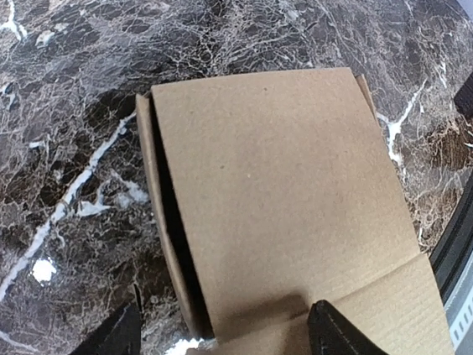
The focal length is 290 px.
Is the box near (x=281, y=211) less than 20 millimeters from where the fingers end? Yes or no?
no
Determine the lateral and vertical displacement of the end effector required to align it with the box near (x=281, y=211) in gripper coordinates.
19 millimeters to the right / 31 millimeters up
